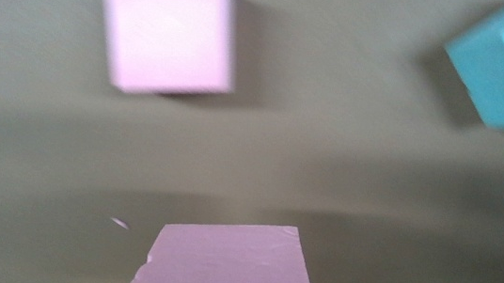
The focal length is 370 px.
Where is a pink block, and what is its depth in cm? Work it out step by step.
Pixel: (167, 7)
Edges: (106, 25), (231, 25)
Apparent size = 231 − 106 = 125 px
True size ≈ 6.5 cm
Distance from the camera = focal length × true size / apparent size = 370 × 6.5 / 125 = 19.2 cm
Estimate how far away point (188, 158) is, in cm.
26.3
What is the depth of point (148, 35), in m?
0.19
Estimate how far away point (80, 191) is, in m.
0.27
